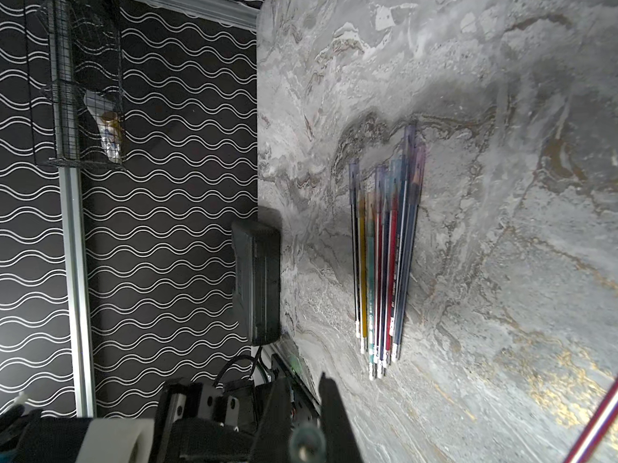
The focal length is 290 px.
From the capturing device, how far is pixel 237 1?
2.249ft

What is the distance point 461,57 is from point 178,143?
65.2 cm

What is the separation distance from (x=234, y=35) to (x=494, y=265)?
79.0 cm

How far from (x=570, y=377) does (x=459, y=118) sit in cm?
17.5

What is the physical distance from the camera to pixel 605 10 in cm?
14.7

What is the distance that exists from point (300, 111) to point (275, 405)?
0.464 m

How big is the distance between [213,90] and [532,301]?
76.2cm

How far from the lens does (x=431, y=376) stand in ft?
0.836

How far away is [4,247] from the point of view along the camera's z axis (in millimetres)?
571

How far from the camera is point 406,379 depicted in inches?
11.15

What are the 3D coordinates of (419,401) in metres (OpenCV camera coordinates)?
(0.105, 0.150, 0.269)

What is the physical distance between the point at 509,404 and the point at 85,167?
2.495ft

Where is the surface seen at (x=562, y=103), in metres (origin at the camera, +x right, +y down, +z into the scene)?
(0.147, -0.069, 0.164)

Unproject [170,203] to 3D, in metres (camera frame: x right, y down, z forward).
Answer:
(-0.336, -0.064, 0.705)

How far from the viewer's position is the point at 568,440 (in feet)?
0.547

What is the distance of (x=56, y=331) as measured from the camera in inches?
24.37

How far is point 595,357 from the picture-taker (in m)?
0.154

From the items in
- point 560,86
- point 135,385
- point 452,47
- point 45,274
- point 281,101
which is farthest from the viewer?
point 135,385

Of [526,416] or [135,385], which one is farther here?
[135,385]

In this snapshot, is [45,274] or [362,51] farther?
[45,274]

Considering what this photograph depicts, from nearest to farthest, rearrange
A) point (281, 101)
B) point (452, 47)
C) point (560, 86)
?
1. point (560, 86)
2. point (452, 47)
3. point (281, 101)

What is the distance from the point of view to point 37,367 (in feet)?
2.000
